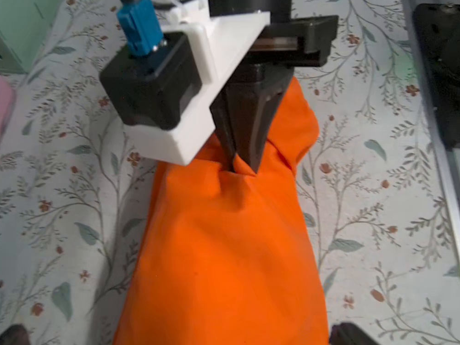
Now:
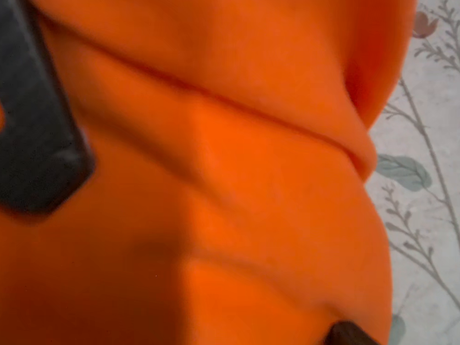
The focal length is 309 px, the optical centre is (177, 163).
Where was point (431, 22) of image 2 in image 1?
[329, 168]
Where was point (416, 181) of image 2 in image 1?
[309, 224]
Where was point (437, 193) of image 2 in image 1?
[316, 230]
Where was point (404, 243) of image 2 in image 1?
hidden
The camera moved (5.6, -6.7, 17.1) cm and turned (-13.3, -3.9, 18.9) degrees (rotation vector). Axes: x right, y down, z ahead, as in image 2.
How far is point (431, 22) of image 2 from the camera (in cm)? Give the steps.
Same point in image 1: (329, 168)
Lens distortion: small, but non-square pixels can throw off triangulation
Depth by eye: about 12.7 cm
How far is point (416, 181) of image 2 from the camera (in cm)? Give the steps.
Same point in image 1: (309, 224)
Lens distortion: small
Corrected for the turn = (309, 224) rotated by (13.3, 3.9, -18.9) degrees = (335, 103)
Parallax in x = 335 - 416 = -81 px
Pixels from centre = 335 - 177 = 158 px
Depth = (focal length * move right - pixels from centre * move ahead) / parallax = (309 * 5.6 - 158 * 17.1) / (-81) = (1730.4 - 2701.8) / (-81) = -971.4 / (-81) = 12.0 cm
